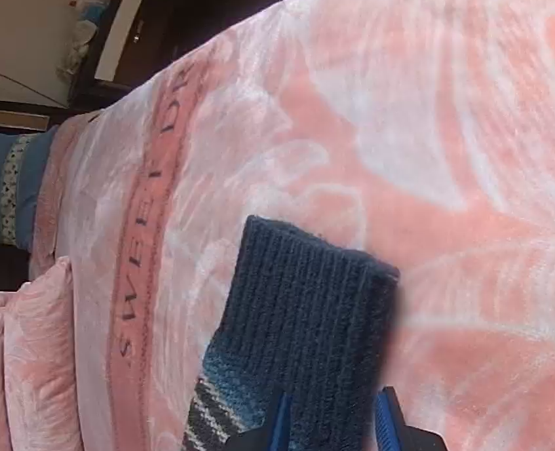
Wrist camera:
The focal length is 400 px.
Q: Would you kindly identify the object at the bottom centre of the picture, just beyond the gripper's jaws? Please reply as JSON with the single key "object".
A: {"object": "dark blue ribbed knitted item"}
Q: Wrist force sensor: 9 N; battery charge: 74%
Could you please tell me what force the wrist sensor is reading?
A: It reads 9 N.
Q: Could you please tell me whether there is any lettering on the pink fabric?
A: Yes, there is.
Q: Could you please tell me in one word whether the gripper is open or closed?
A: Open
Q: camera to the point at <44, 80> longer than camera to the spot @ <121, 25>?
A: Yes
